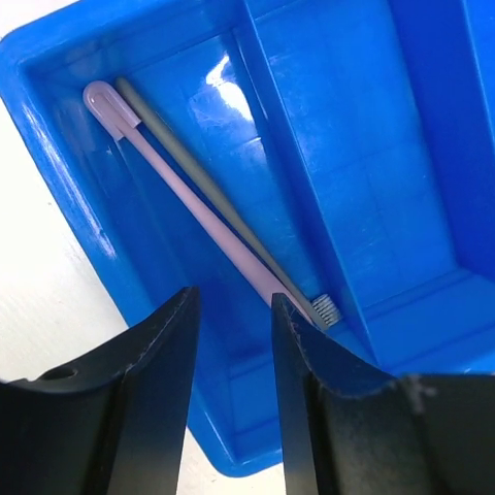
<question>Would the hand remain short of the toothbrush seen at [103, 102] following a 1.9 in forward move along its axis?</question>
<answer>yes</answer>
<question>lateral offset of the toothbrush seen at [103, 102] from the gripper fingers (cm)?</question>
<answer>6.4 cm to the left</answer>
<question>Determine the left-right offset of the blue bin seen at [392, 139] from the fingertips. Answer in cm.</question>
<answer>8.5 cm to the right</answer>
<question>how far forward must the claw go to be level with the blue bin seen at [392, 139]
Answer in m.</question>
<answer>0.114 m</answer>
